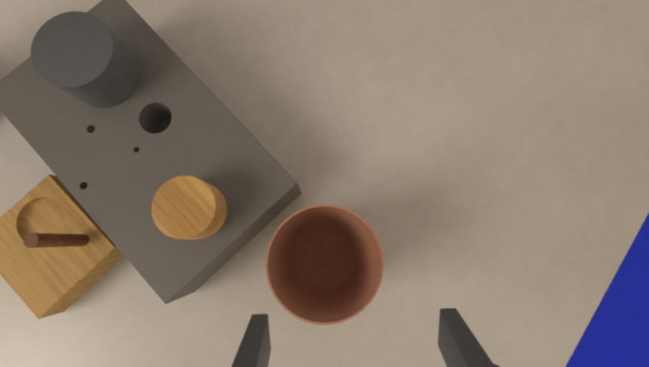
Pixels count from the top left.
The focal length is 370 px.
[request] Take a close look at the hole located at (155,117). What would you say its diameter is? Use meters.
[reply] approximately 0.023 meters
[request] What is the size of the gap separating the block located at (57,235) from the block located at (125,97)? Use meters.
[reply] approximately 0.013 meters
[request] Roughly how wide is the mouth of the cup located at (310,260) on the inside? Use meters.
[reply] approximately 0.067 meters
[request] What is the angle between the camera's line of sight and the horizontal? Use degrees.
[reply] approximately 82°
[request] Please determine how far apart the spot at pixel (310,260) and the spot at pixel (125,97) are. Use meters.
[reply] approximately 0.185 meters
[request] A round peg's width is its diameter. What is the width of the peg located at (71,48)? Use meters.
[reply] approximately 0.051 meters
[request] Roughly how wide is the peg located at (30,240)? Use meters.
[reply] approximately 0.009 meters
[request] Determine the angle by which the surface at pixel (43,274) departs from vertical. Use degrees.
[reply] approximately 90°
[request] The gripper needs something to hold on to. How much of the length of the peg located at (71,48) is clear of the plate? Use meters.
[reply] approximately 0.038 meters
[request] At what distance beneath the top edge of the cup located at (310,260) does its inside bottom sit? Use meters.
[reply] approximately 0.090 meters
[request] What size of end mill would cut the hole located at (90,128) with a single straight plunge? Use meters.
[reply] approximately 0.006 meters
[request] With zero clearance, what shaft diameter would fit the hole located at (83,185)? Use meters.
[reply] approximately 0.006 meters
